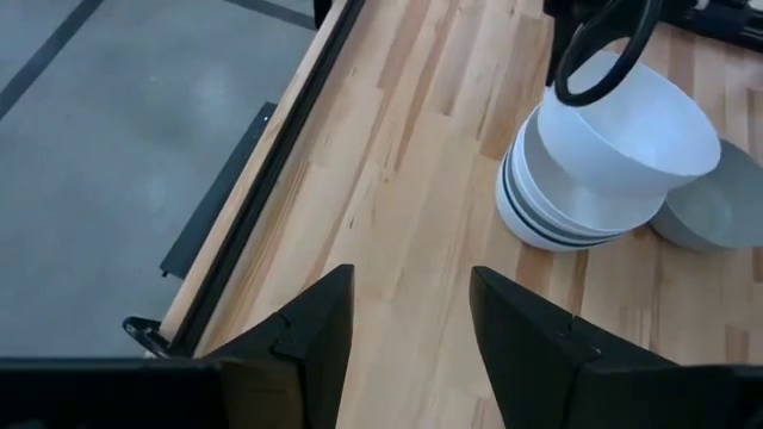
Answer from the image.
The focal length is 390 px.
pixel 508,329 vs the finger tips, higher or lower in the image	lower
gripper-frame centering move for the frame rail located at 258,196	left by 16.4 cm; down by 7.9 cm
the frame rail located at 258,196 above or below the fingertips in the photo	above
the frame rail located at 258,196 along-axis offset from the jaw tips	35.2 cm
